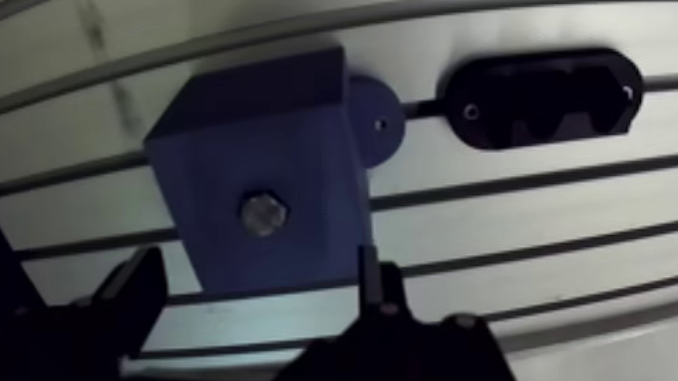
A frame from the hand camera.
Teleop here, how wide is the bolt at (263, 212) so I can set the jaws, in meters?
Around 0.017 m, I'd say.
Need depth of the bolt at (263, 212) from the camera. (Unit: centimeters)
Close to 19.2 cm.
